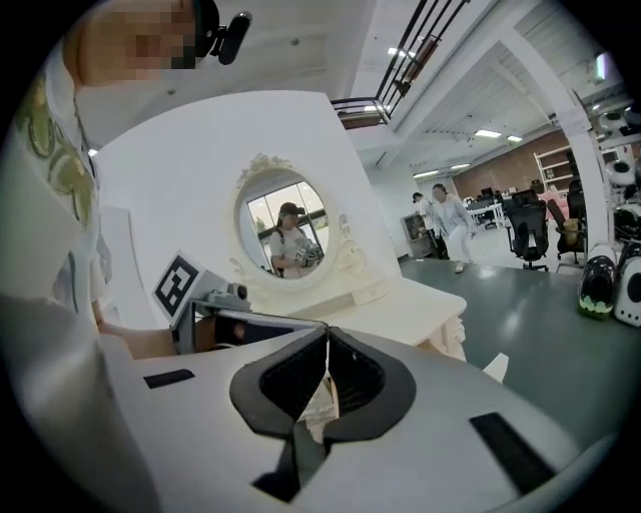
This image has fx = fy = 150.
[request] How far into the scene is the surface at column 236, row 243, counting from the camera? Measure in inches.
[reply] 27 inches.
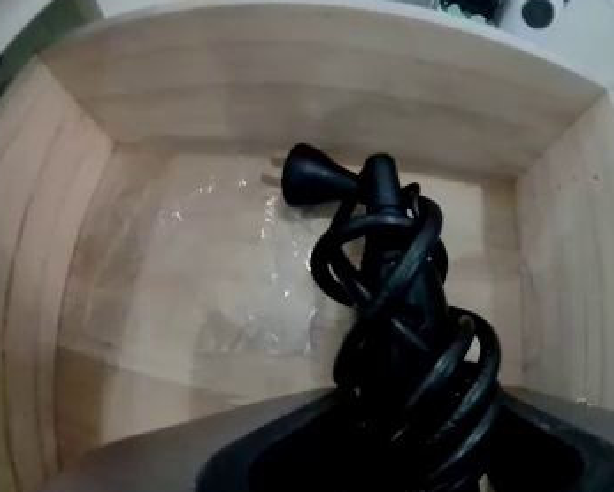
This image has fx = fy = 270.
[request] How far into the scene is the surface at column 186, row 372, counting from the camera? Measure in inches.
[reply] 5 inches.
